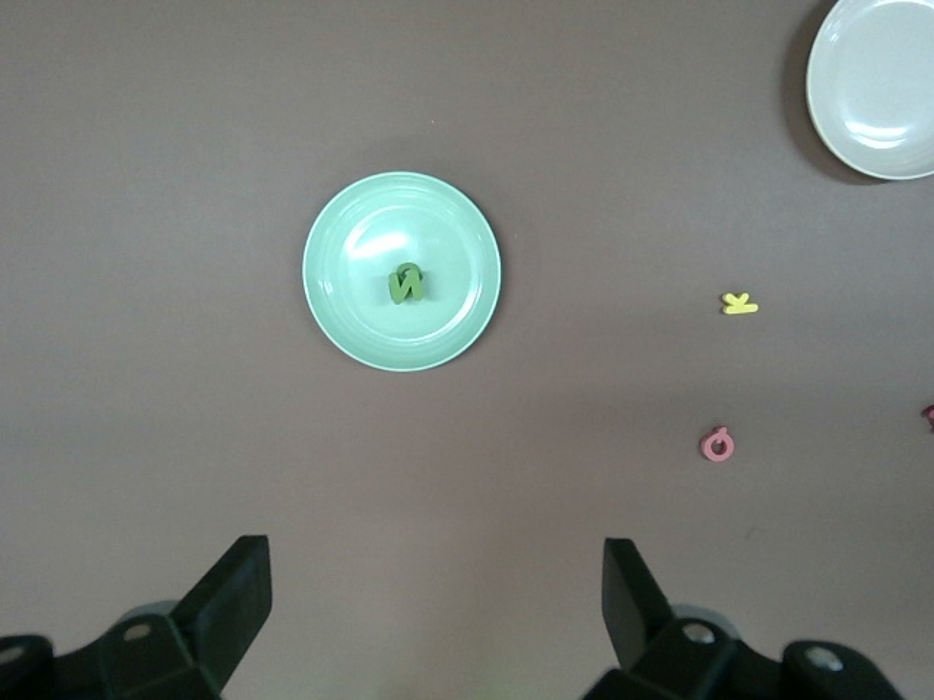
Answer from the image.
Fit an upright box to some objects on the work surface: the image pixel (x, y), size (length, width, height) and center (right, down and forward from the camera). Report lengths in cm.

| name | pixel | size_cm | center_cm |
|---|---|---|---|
| mint green plate | [402, 270] | [19.7, 19.4, 3.1] | [-6.6, -7.8, 58.2] |

